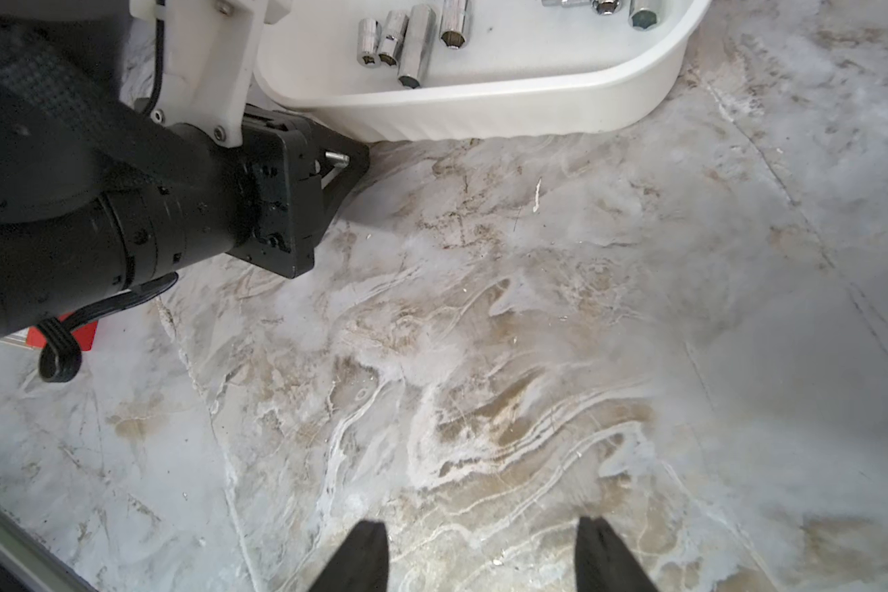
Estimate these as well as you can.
[INFO] depth reading for the white storage box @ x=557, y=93: 19.9 cm
[INFO] jaw alignment to the white storage box: 3.1 cm to the right, 6.8 cm up
